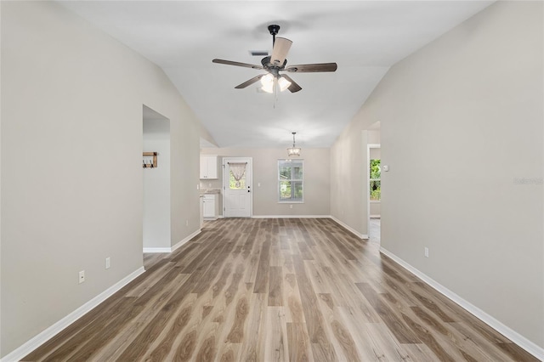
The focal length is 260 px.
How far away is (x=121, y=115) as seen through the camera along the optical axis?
3141 mm

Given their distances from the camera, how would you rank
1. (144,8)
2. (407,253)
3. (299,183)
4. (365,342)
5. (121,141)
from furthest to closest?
(299,183), (407,253), (121,141), (144,8), (365,342)

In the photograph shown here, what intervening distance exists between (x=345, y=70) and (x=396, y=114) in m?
1.10

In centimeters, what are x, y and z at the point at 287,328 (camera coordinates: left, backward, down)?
(-13, -222, 125)

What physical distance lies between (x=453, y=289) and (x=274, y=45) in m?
3.07

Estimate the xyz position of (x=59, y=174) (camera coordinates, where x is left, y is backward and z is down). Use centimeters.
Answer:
(183, -226, -5)

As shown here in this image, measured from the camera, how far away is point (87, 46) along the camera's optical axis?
2.62 metres

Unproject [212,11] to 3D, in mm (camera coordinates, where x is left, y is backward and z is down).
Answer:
(573, -2508, -1621)

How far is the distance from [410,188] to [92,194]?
12.7ft

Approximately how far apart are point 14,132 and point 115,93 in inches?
52.5

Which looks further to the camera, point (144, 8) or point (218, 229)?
point (218, 229)

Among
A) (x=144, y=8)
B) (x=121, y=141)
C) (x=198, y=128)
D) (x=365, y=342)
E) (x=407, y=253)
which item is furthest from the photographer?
(x=198, y=128)

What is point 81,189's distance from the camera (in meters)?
2.50

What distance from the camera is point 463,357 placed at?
6.12 feet

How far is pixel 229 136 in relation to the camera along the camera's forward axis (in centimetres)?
748

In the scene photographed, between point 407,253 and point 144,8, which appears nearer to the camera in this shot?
point 144,8

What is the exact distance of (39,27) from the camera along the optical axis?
6.91 feet

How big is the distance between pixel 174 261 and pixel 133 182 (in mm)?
1443

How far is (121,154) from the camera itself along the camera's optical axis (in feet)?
10.3

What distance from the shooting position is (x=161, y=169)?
4.58 meters

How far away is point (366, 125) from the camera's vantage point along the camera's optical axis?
5.33 m

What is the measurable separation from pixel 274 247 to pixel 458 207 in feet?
10.0

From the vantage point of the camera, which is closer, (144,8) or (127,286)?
(144,8)
